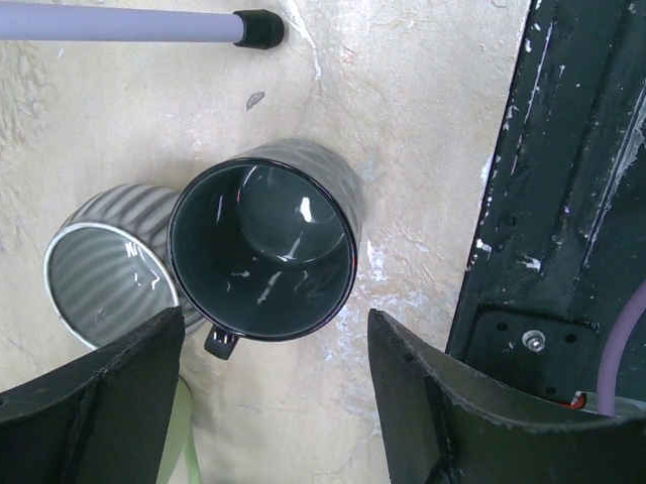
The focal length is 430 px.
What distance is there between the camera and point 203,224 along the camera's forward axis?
0.734ft

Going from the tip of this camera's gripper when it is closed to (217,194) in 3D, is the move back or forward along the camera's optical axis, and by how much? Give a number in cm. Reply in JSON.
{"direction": "forward", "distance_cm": 8.2}

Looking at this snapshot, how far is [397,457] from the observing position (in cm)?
10.5

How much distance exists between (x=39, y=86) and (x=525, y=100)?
0.969ft

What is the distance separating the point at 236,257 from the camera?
10.15 inches

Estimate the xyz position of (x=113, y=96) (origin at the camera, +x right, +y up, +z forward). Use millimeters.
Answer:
(-133, 93, 267)

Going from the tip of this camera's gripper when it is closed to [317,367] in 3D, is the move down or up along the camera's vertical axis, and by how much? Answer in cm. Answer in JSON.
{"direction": "down", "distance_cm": 6.7}

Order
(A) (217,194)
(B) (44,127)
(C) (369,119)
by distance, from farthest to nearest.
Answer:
1. (B) (44,127)
2. (C) (369,119)
3. (A) (217,194)

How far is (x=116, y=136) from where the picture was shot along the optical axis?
0.28 metres

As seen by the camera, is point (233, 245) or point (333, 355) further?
point (333, 355)

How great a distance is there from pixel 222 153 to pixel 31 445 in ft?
0.75

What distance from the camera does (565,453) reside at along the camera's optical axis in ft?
0.15

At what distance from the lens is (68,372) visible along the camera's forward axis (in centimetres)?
8.6

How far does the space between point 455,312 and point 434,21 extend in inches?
6.82

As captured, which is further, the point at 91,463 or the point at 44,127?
the point at 44,127

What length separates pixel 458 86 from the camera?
23.9 cm

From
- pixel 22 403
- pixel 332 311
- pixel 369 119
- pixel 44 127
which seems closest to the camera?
pixel 22 403

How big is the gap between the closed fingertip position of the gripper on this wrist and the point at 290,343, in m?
0.17

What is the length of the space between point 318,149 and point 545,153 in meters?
0.12

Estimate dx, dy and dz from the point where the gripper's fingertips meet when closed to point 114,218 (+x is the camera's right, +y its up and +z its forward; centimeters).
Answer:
(-9.1, 3.8, 6.9)

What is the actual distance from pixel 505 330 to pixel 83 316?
26.1 cm

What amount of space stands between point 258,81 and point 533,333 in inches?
8.99

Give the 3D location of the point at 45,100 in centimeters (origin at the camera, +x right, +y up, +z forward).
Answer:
(-18.3, 9.4, 27.5)

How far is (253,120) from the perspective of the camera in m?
0.26

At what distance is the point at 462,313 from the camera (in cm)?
28.5

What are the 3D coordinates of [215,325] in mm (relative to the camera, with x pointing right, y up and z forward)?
(-54, -42, 213)

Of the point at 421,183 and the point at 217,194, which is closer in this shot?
the point at 217,194
